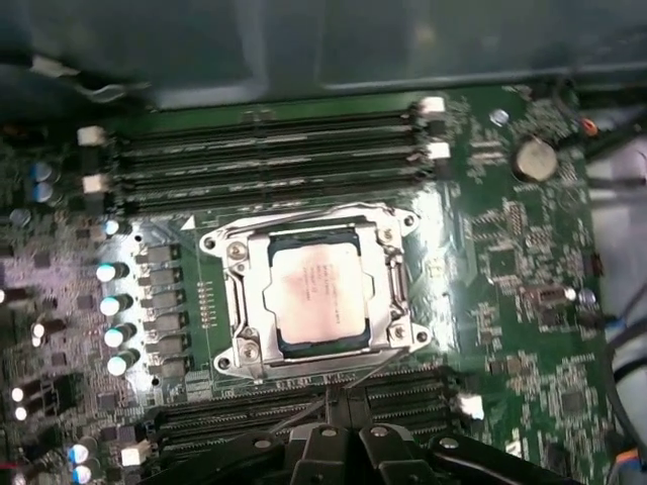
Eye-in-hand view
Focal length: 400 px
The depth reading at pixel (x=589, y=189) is 8.6 inches.
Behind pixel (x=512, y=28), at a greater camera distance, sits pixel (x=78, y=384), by 1.2 inches.
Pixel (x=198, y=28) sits 5.0 inches from the camera.
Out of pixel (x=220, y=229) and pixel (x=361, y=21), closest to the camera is pixel (x=361, y=21).
